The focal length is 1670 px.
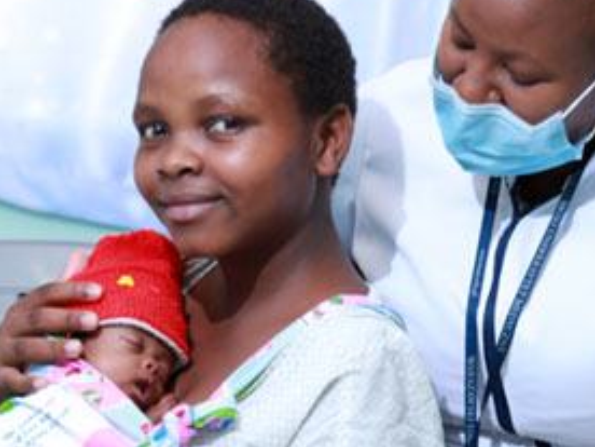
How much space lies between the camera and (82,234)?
10.3ft

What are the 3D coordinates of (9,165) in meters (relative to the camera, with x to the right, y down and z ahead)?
(-0.53, -0.11, 3.08)

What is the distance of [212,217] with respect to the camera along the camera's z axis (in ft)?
5.38

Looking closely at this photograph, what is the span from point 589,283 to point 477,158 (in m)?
0.17

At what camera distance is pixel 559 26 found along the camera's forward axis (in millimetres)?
1563

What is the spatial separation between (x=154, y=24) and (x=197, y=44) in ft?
4.37

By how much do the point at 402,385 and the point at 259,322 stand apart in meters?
0.20

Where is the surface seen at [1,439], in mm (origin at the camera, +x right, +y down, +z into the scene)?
(-297, 217, 1662)

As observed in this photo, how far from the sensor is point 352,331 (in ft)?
5.17

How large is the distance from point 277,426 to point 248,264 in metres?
0.22

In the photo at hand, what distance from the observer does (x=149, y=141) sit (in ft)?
5.56

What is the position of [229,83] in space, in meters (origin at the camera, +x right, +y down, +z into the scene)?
(-0.07, -0.14, 1.63)

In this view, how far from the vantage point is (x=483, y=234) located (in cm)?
176

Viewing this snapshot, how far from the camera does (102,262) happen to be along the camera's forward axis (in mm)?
1817

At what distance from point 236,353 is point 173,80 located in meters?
0.28

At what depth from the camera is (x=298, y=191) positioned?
167cm

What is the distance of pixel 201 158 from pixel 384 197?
0.30m

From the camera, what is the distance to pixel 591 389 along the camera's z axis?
65.6 inches
